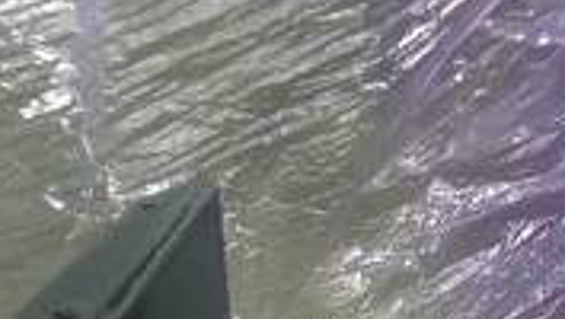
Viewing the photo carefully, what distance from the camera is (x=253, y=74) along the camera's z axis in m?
0.181

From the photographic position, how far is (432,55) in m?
0.172

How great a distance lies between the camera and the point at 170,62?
0.607ft

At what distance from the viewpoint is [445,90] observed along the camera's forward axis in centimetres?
17.2

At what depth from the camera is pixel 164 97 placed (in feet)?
0.609

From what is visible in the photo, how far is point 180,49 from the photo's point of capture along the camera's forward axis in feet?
0.604

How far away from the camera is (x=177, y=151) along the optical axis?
0.603 feet
